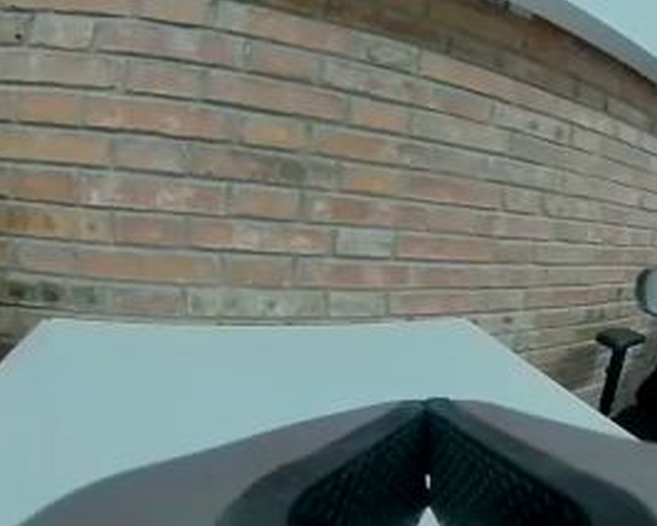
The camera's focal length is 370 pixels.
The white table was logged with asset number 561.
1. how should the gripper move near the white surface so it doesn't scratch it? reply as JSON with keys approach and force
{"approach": "come down slowly and stop just before contact", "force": "low"}
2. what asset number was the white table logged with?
The white table's asset number is 561.
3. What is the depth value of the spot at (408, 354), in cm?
Depth: 60.2 cm.
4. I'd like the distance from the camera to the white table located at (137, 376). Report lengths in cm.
Approximately 48.9 cm.
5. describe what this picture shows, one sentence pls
A wrist or hand-held camera looks past dark textured gripper fingers at an empty white tabletop in front of a weathered brick wall, with part of a black object at the right edge.
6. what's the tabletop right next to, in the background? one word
Wall
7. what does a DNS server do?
Turns domain names into IP addresses
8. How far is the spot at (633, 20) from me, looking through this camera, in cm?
Roughly 52.7 cm from the viewpoint.
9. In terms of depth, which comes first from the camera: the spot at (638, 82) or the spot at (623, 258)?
The spot at (638, 82) sits closer.
